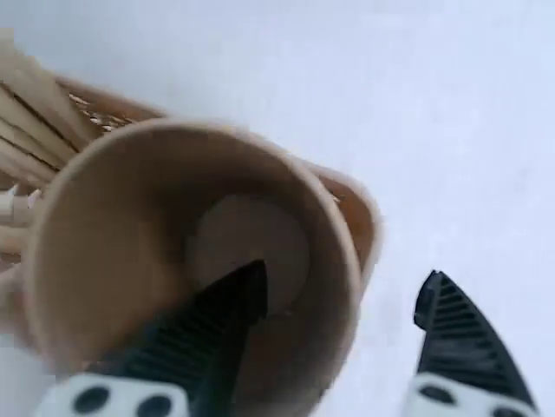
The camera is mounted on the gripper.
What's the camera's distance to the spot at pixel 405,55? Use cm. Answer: 25.6 centimeters
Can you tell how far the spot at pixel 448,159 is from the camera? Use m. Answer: 0.259 meters
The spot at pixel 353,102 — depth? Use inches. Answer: 10.1 inches
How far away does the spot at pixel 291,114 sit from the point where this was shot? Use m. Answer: 0.257 meters
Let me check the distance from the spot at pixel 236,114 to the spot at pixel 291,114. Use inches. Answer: 1.4 inches
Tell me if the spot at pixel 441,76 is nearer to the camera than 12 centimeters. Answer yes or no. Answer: no
